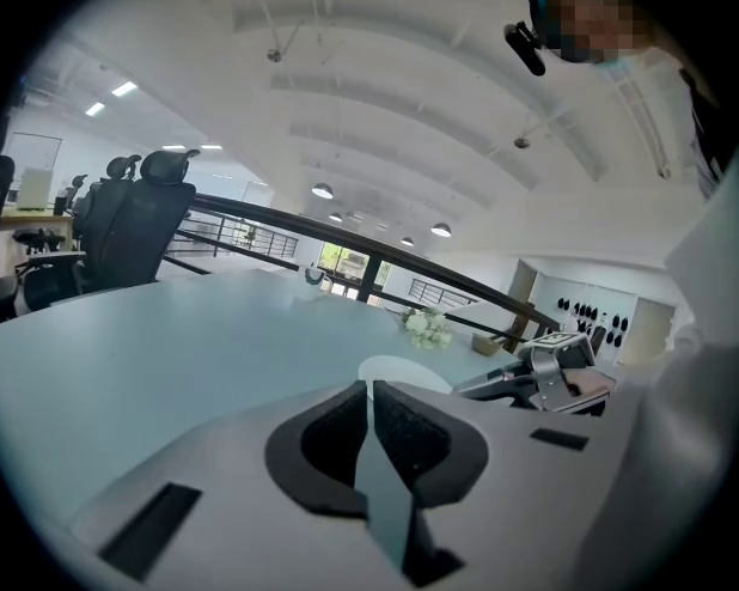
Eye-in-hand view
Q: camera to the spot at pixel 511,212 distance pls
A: approx. 11.1 ft
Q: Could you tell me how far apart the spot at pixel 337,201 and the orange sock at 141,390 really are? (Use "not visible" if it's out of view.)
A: not visible
